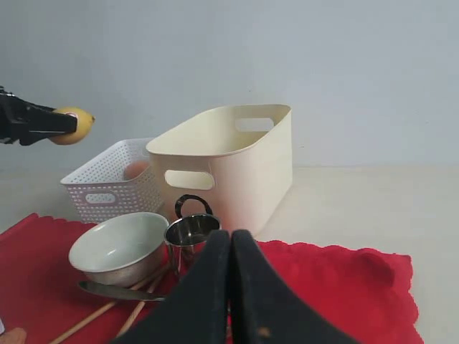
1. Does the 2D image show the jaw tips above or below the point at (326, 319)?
The jaw tips appear above the point at (326, 319) in the 2D image.
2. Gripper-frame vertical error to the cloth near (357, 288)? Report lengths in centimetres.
The gripper should go 16.8cm down.
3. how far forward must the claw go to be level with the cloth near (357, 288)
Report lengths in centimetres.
Something like 17.1cm.
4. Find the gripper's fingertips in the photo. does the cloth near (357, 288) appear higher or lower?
The cloth near (357, 288) is lower in the photo.
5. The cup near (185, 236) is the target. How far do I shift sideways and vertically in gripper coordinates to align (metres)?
Move 0.044m to the left and 0.150m down.
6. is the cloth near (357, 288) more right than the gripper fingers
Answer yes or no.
yes
